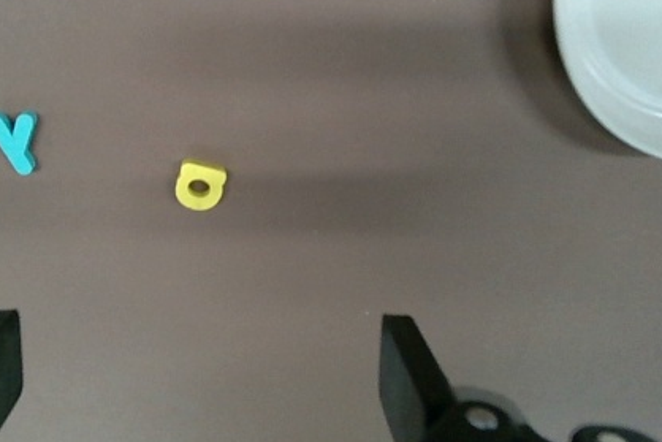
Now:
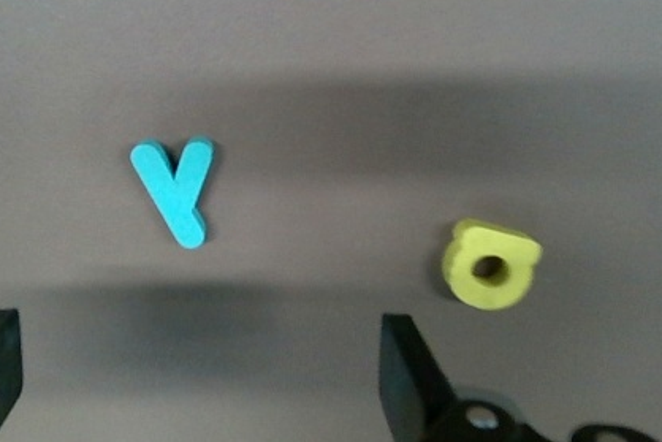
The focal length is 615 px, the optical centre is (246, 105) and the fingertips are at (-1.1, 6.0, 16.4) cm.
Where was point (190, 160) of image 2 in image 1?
[21, 124]
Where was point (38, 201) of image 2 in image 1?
out of view
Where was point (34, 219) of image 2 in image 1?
out of view
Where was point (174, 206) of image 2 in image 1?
[13, 150]
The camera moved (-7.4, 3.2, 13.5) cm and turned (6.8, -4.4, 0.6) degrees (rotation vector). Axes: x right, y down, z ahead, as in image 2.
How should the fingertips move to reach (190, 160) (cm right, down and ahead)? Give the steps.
Match in image 1: (21, 124)
Lens distortion: small
Without the rotation = (21, 124) rotated by (-6.8, 4.4, -0.6) degrees = (72, 198)
Parallax in x = 72 - 190 = -118 px
Pixels from centre = 72 - 246 = -174 px
Depth = (focal length · move right - pixels from centre · move ahead) / parallax = (615 · (-7.4) - (-174) · 13.5) / (-118) = (-4551 - (-2349)) / (-118) = -2202 / (-118) = 18.7 cm
Right of the camera = (x - centre x) · depth / focal length = (190 - 246) · 18.7 / 615 = -1.7 cm
Down from the camera = (y - centre y) · depth / focal length = (160 - 105) · 18.7 / 615 = 1.7 cm
Offset = (right, down, depth) - fingertips = (-1.7, 1.7, 18.7) - (-1.1, 6.0, 16.4) = (-0.6, -4.3, 2.3) cm
Would closing now pinch that exact spot? no
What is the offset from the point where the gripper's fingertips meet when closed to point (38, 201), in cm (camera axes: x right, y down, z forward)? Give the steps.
Match in image 1: out of view, so can't triangulate
Depth ≈ 19.0 cm
Right of the camera = (x - centre x) · depth / focal length = (38 - 246) · 19.0 / 615 = -6.4 cm
Down from the camera = (y - centre y) · depth / focal length = (201 - 105) · 19.0 / 615 = 3.0 cm
Offset = (right, down, depth) - fingertips = (-6.4, 3.0, 19.0) - (-1.1, 6.0, 16.4) = (-5.3, -3.0, 2.6) cm
Would closing now pinch that exact spot? no
